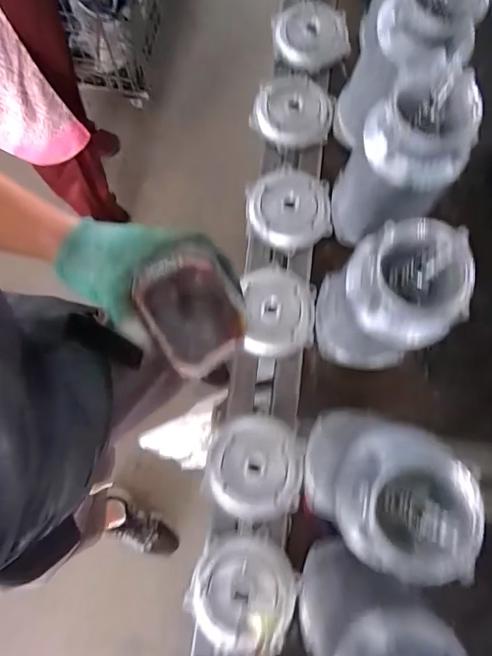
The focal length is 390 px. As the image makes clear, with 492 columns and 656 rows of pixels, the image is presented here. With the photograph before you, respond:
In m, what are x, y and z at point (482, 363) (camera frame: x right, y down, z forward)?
(0.328, 0.049, 0.546)

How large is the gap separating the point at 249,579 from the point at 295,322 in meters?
0.329

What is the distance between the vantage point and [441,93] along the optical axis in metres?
0.389

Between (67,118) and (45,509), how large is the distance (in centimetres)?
85.5

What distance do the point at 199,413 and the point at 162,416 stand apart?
26.5 centimetres

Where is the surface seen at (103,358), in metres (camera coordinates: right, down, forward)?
(-0.188, 0.040, 0.520)

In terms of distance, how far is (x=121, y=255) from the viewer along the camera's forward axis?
1.057 ft

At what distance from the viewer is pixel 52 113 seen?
870mm

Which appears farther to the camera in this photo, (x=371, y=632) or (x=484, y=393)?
(x=484, y=393)

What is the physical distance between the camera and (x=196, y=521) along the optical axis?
4.037 ft

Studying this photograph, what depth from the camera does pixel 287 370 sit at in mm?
559

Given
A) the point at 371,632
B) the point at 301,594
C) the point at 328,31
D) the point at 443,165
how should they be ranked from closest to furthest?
the point at 371,632, the point at 443,165, the point at 301,594, the point at 328,31

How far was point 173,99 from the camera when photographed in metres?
1.612

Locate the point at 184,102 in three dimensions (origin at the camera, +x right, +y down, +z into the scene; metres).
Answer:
(-0.253, -0.931, 1.629)

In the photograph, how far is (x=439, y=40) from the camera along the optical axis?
440 mm

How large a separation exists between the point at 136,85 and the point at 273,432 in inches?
59.69

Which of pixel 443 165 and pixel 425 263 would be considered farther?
pixel 443 165

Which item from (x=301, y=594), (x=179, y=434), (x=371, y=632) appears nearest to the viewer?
(x=371, y=632)

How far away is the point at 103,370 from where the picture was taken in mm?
521

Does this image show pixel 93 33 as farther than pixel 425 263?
Yes

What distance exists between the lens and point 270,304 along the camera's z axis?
551 millimetres

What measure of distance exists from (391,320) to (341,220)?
0.226 m

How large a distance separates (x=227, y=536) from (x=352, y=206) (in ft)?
1.514
